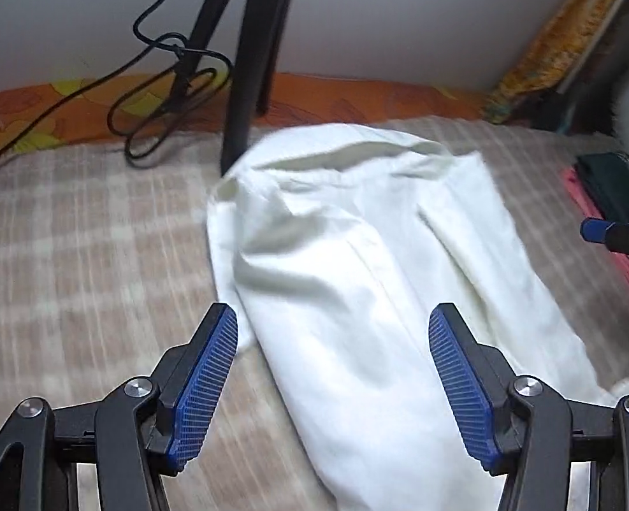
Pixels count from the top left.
[request] Say the depth of the white shirt at (378,295). In inches, please. Return JSON.
[reply] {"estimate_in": 7.9}
[request] From where this photo was taken, how far away is the spot at (322,414) (inches)? Return JSON.
[reply] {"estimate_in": 6.2}
[request] So how far away from us is the spot at (354,148) in this picture (inches)? Return JSON.
[reply] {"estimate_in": 9.8}
[request] Less than 3 inches from the camera: is that where the spot at (373,338) is? Return JSON.
[reply] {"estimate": false}
[request] Compute the depth of the spot at (44,53) in camera coordinates. In inches, please. Return JSON.
[reply] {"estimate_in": 7.4}
[request] When you look at this picture and think about how far things are from the camera, which would you say is nearer, the spot at (394,337) or the spot at (364,157)? Return JSON.
[reply] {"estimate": "spot at (394,337)"}
[request] The spot at (383,91) is less than 24 inches from camera, true? Return JSON.
[reply] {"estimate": true}
